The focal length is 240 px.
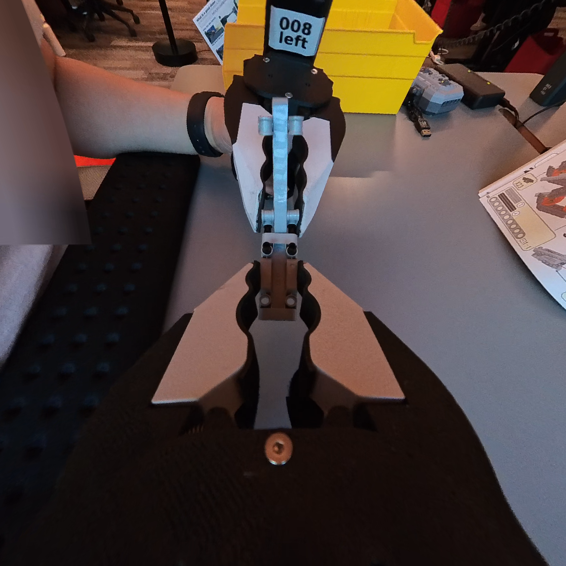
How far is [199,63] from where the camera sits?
6.958 feet

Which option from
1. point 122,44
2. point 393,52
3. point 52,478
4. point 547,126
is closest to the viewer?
point 52,478

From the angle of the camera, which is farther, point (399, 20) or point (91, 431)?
point (399, 20)

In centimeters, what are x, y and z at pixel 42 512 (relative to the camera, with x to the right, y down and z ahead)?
(-13.1, 12.5, 13.0)

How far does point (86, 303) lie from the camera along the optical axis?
0.629ft

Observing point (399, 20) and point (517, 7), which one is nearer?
point (399, 20)

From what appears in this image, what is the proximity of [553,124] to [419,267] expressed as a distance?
43.1 cm

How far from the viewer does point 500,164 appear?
0.341 metres

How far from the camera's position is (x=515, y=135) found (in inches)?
14.93

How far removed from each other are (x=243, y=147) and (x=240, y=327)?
0.134 meters

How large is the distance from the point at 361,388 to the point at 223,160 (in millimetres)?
339

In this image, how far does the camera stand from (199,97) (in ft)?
0.845

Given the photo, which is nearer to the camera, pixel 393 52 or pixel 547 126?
pixel 393 52

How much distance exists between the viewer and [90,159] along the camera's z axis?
0.614m

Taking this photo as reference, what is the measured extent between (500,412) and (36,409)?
0.328m

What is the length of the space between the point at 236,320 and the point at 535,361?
26.3 centimetres

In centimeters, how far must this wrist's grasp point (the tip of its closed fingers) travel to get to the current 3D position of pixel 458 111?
49.4

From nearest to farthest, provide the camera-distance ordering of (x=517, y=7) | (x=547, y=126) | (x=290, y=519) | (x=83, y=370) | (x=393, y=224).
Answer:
1. (x=290, y=519)
2. (x=83, y=370)
3. (x=393, y=224)
4. (x=547, y=126)
5. (x=517, y=7)

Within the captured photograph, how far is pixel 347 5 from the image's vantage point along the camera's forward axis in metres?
0.421

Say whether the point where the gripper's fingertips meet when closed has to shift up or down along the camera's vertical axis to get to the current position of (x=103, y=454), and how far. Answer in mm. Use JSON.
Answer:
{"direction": "down", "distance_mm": 51}

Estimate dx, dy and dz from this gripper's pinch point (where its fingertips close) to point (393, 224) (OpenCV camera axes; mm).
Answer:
(130, -55, 124)

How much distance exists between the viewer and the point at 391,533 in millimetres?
40

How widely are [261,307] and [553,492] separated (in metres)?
0.231

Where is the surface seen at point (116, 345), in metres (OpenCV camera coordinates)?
(-0.124, 0.046, 0.176)

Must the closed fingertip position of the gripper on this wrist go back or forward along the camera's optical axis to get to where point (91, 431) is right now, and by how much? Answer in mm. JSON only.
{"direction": "back", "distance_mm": 96}

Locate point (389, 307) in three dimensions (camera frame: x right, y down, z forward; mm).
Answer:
(100, 23, 223)

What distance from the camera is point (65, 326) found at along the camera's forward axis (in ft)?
0.594
